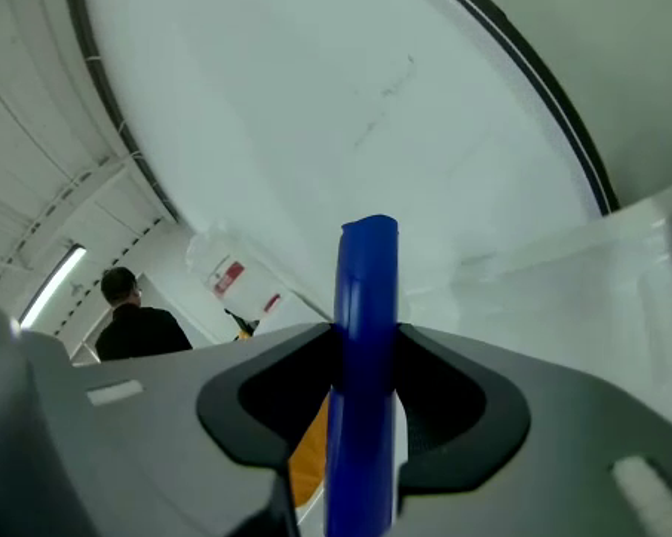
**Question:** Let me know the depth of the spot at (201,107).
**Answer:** It's 34 centimeters away.

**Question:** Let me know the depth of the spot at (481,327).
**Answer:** It's 22 centimeters away.

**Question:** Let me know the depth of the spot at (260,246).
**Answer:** It's 90 centimeters away.

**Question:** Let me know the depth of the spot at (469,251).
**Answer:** It's 23 centimeters away.

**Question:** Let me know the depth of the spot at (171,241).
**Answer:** It's 323 centimeters away.

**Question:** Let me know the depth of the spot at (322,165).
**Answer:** It's 27 centimeters away.

